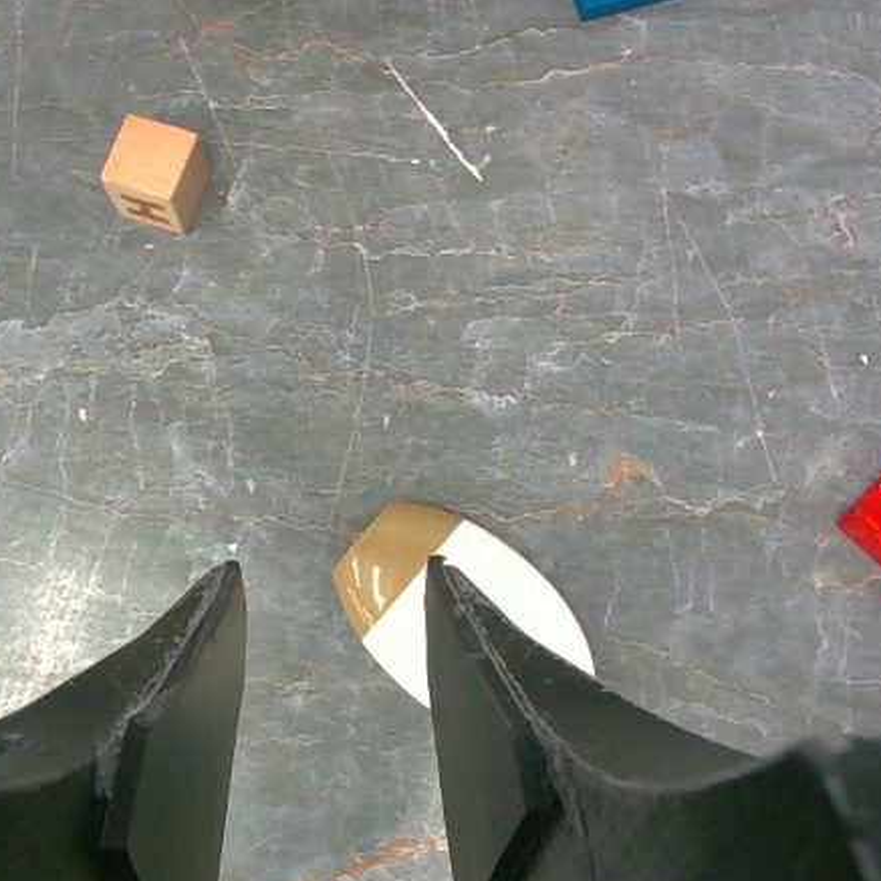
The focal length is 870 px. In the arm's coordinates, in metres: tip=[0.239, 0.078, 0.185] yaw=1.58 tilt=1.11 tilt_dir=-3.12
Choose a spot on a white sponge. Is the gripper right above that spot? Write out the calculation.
White sponge: at (531, 601)
Going straight down, the gripper lands at: (350, 634)
Offset right in the picture: about 0.063 m
Offset up in the picture: about 0.011 m
Picture right, in the arm's axes = (cos(yaw), sin(yaw)) = (cos(1.58), sin(1.58)) = (-0.009, 1.000)
Picture up, in the arm's axes = (-sin(yaw), cos(yaw)) = (-1.000, -0.009)
Move = offset right * picture right + offset up * picture up = 0.063 * (-0.009, 1.000) + 0.011 * (-1.000, -0.009) = (-0.012, 0.063) m
New position = tip + move = (0.239, 0.078) + (-0.012, 0.063) = (0.227, 0.141) m
Length of the move = sqrt((-0.012)^2 + 0.063^2) = 0.064 m
Lined up (within 0.02 m)? 0.064 >= 0.02, so no
